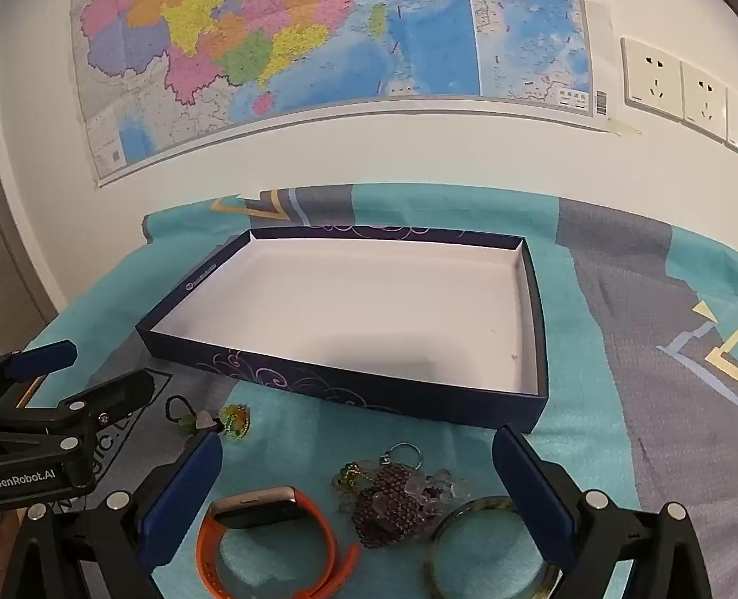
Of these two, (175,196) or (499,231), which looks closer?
(499,231)

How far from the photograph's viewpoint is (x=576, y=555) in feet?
0.148

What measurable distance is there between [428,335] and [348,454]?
0.103 metres

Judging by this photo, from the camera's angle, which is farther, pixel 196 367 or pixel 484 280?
pixel 484 280

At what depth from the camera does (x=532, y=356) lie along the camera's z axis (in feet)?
0.609

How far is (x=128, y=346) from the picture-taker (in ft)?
0.845

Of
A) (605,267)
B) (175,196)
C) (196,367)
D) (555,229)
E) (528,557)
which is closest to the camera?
(528,557)

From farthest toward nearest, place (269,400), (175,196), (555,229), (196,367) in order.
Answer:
(175,196) > (555,229) > (196,367) > (269,400)

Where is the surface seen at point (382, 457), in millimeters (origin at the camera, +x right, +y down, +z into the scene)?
(7, 80, 156)

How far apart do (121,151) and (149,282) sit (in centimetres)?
36.8

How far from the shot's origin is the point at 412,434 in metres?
0.166

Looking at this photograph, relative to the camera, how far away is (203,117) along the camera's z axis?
41.2 cm

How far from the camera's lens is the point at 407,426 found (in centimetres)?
17.1

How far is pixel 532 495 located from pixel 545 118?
382 mm

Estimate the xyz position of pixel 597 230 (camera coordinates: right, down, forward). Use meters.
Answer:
(0.275, -0.091, 0.326)

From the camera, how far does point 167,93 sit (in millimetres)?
396

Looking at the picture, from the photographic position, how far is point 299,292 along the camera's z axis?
290mm

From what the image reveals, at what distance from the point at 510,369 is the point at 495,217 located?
0.752ft

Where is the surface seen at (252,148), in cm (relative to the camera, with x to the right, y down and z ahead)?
(-16.5, -22.4, 42.8)

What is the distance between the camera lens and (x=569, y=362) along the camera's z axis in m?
0.192

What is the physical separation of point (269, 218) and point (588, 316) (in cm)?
42.0

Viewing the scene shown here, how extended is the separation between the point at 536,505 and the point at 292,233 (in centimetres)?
33.8

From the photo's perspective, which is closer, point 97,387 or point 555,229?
point 97,387
